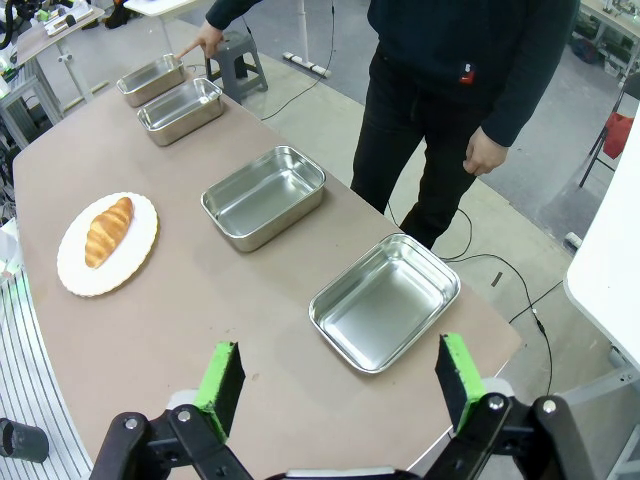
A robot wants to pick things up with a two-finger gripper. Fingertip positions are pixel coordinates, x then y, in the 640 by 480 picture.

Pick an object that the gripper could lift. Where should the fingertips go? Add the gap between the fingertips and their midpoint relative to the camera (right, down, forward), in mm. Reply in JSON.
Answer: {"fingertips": [[419, 318], [434, 335]], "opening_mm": 30, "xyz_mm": [142, 107, 462]}

